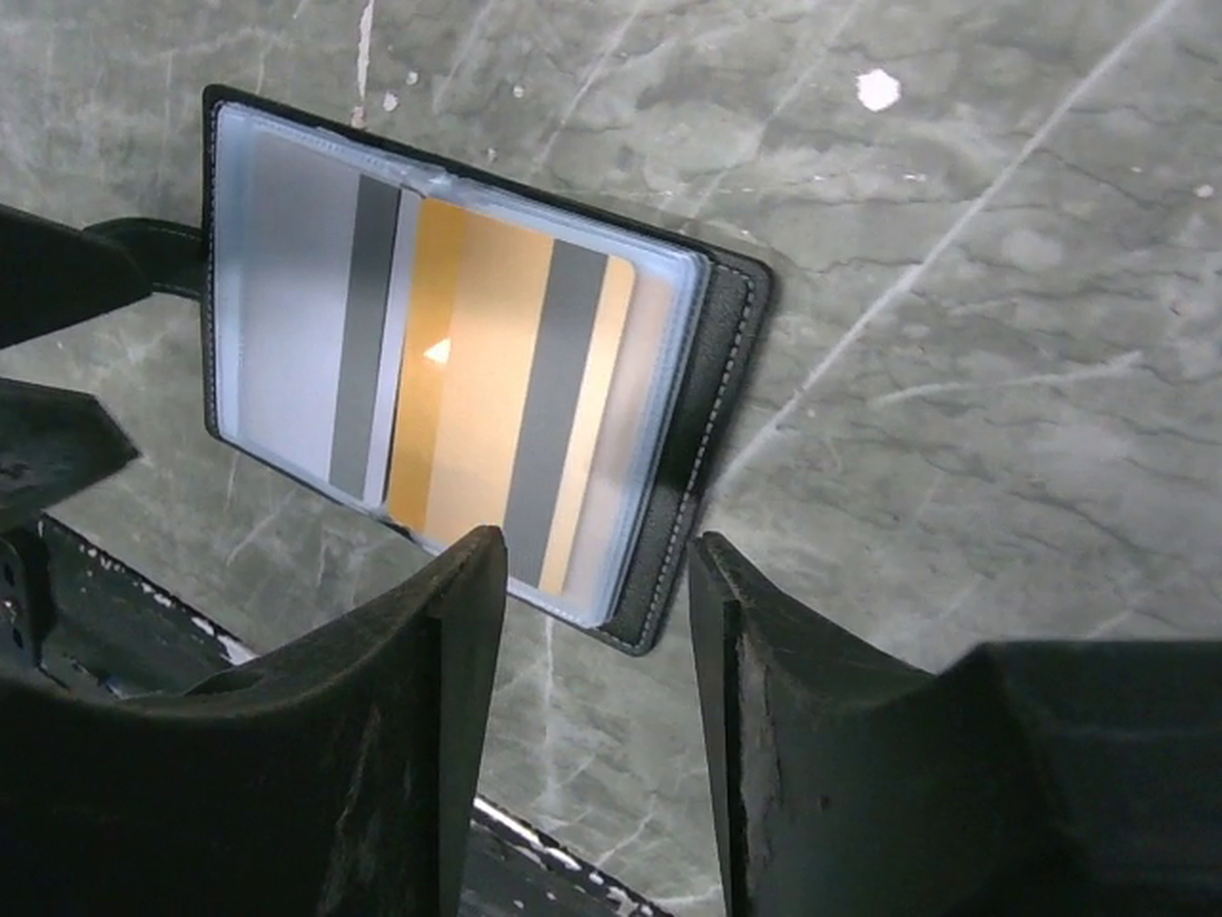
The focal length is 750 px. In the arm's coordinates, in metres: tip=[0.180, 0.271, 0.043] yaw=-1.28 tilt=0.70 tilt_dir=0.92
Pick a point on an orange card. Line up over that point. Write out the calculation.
Orange card: at (487, 383)
Where the gripper would land: (656, 498)
Offset right in the image ≈ -0.042 m
Offset up in the image ≈ 0.022 m
Image right, in the arm's axes = (cos(yaw), sin(yaw)) = (cos(-1.28), sin(-1.28)) = (0.287, -0.958)
Image up, in the arm's axes = (-sin(yaw), cos(yaw)) = (0.958, 0.287)
Move = offset right · image right + offset up · image up = -0.042 · (0.287, -0.958) + 0.022 · (0.958, 0.287) = (0.009, 0.047) m
Goal = tip + move = (0.180, 0.271) + (0.009, 0.047) = (0.189, 0.318) m
Distance to move = √(0.009² + 0.047²) = 0.048 m
Lined up already (within 0.02 m)? 0.048 ≥ 0.02, so no
